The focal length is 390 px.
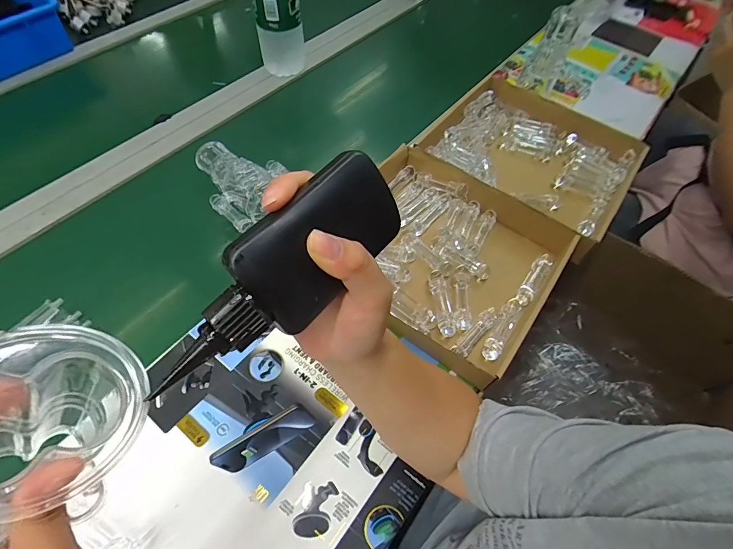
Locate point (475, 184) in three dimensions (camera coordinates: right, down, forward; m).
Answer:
(0.170, -0.141, 0.606)

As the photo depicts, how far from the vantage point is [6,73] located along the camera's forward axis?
77.5 centimetres

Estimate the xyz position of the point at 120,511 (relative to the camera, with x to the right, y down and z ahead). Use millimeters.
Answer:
(-245, 236, 387)

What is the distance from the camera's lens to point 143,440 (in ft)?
1.40

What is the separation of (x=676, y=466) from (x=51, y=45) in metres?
1.18

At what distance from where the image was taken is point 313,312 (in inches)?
7.67

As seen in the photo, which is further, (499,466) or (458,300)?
(458,300)

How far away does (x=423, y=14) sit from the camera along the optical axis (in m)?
1.11

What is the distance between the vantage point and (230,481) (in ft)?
1.35

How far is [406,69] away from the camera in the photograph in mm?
1272

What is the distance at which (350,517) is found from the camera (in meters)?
0.40

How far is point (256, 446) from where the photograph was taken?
43.5cm

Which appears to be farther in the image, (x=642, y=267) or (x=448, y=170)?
(x=642, y=267)

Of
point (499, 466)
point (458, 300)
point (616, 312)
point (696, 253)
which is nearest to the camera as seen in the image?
point (499, 466)

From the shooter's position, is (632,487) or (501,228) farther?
(501,228)

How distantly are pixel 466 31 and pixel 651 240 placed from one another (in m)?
0.73

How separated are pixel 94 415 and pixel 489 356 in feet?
1.41

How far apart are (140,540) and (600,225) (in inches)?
27.45

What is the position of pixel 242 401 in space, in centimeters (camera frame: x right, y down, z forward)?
(-14.6, 15.0, 45.8)

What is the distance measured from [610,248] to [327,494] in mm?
658

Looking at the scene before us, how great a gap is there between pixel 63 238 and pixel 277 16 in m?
0.53

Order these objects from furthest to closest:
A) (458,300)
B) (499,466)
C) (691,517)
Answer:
(458,300) → (499,466) → (691,517)

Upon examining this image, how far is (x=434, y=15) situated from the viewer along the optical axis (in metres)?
1.12
